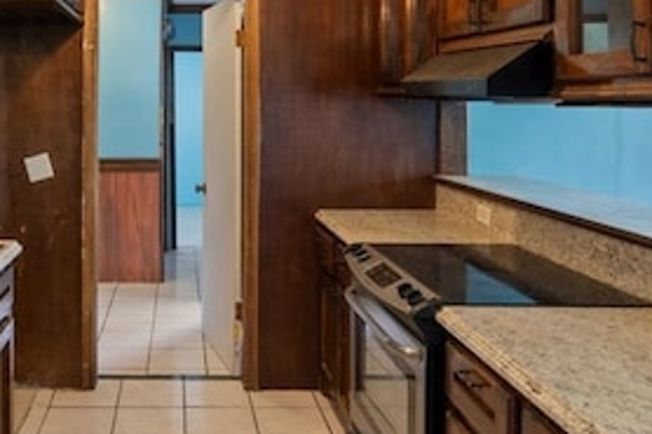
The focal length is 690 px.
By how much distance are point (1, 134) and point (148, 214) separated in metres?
2.27

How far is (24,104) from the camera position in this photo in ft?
10.2

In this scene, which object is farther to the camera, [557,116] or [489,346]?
[557,116]

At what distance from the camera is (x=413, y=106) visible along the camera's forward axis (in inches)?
142

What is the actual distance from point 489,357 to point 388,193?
1995 millimetres

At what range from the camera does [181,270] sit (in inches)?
233

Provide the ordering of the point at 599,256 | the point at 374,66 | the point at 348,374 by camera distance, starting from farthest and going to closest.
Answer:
the point at 374,66 → the point at 348,374 → the point at 599,256

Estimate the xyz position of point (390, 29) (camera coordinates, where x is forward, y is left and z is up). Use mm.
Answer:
(3302, -286, 897)

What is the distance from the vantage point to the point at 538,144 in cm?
360

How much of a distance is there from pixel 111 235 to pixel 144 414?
2.36 metres

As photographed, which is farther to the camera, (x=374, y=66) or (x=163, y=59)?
(x=163, y=59)

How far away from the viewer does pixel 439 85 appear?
8.49ft

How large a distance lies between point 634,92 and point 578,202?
3.21 ft

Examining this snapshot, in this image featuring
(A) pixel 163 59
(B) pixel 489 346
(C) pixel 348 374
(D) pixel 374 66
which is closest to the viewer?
(B) pixel 489 346

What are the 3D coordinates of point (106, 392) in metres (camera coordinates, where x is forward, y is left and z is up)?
(3.43, 1.11, -0.87)

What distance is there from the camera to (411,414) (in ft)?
6.88

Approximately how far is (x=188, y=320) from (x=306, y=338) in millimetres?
1253

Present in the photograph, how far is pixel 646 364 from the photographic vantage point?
5.39 ft

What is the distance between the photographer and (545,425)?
4.95 ft

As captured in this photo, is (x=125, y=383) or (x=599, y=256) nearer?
(x=599, y=256)

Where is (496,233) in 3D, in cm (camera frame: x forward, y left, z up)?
(303, -65, -4)

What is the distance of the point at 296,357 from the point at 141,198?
2271 millimetres

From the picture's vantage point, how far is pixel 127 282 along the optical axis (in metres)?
5.40
